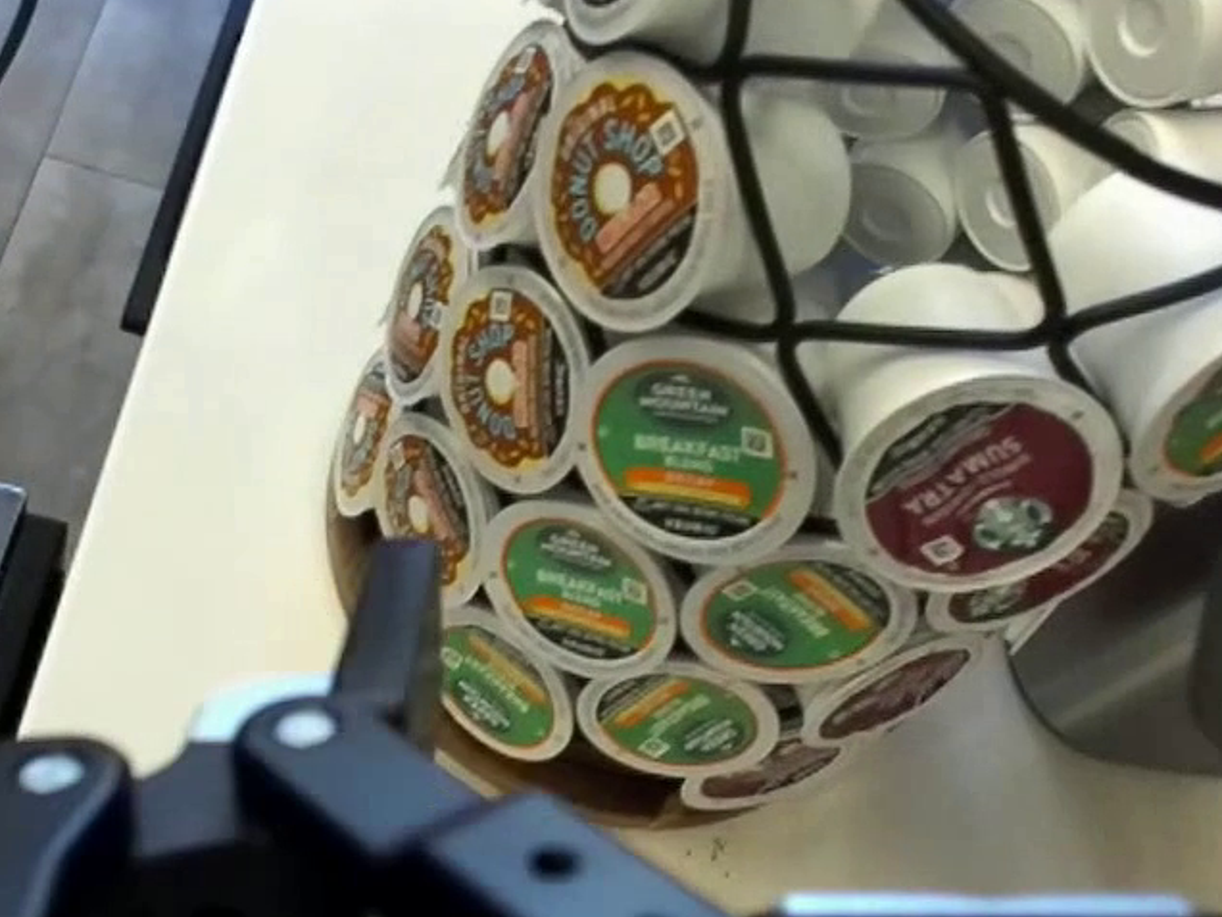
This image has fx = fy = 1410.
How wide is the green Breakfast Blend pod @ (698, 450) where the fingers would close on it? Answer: 4.7 centimetres.
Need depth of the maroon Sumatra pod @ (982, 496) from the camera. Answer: 25.1 centimetres.
